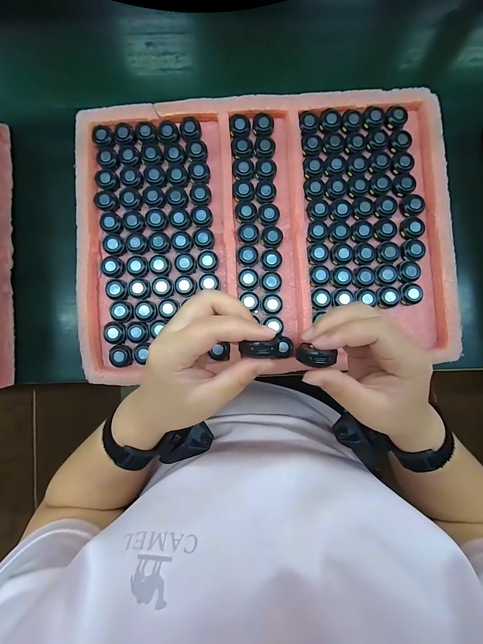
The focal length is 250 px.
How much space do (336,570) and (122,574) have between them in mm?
145

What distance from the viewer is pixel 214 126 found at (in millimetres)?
355

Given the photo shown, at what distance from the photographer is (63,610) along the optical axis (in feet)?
0.48

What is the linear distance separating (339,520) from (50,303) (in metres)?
0.48

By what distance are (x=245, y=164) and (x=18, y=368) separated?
1.409 feet

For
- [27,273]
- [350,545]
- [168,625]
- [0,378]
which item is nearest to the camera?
[168,625]

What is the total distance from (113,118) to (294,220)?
29.0cm

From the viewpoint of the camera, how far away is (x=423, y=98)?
34.8 cm

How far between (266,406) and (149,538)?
21.6 centimetres

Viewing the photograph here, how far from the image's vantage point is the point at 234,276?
0.34 m

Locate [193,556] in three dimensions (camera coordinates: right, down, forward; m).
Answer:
(-0.033, 0.161, 0.173)

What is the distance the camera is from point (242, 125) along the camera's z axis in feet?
1.15

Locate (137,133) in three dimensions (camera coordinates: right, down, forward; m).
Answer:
(-0.145, -0.263, 0.350)

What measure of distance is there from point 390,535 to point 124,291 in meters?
0.37

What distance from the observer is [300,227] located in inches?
13.53

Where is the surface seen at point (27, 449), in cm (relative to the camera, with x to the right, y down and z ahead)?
(-50.6, 30.1, 59.4)

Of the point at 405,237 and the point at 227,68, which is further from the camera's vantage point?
the point at 227,68

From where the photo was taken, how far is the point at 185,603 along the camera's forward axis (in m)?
0.15

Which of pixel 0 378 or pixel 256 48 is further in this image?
pixel 256 48

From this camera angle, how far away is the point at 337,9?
2.734ft

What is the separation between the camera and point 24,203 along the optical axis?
38.2 centimetres

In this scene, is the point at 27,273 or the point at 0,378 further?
the point at 27,273

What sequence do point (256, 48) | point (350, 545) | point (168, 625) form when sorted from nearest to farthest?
point (168, 625)
point (350, 545)
point (256, 48)
